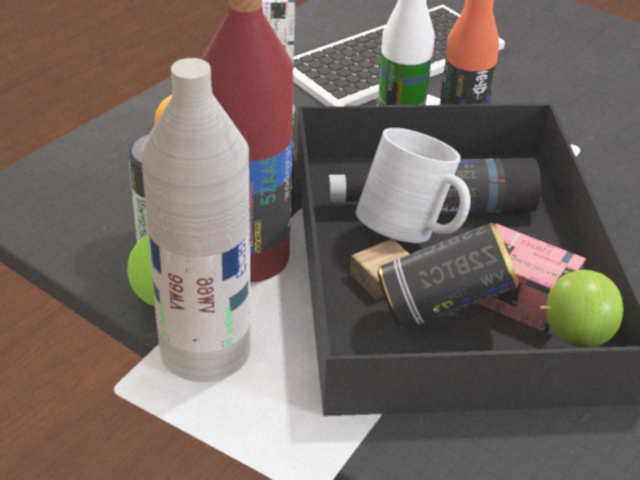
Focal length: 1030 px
Could you estimate how far the can at (x=447, y=276) is from the camera (cm)? No need to be exact.
Answer: Relative to the camera, the can at (x=447, y=276) sits at a depth of 96 centimetres.
Estimate how far from the lens the mug at (x=411, y=187) is. Answer in cm. No need to be exact.
Answer: The range from the camera to the mug at (x=411, y=187) is 104 centimetres.
Measured from the camera, is the bottle at (x=198, y=230) farther than the spot at pixel (x=465, y=59)? Return a boolean.
Answer: False
What depth would a depth sensor at the camera report for the spot at pixel (x=582, y=251) (cm)? No need to be exact.
Answer: The camera's distance to the spot at pixel (x=582, y=251) comes out to 111 centimetres.
Guess how far the spot at pixel (x=318, y=135) is from the lens. Answer in cm. No need to be exact.
Answer: From the viewpoint of this photo, the spot at pixel (x=318, y=135) is 122 centimetres away.
